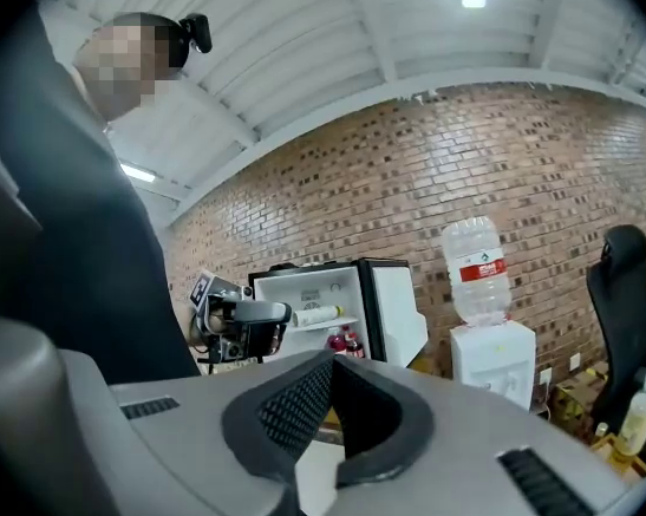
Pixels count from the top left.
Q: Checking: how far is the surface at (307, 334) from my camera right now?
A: 76.3 cm.
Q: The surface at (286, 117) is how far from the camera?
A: 161.2 cm.
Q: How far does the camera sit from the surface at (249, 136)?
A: 165.9 cm.
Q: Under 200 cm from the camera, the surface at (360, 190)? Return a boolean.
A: True
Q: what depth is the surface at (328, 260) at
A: 117.0 cm.
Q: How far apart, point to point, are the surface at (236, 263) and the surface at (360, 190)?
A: 125.8 cm.
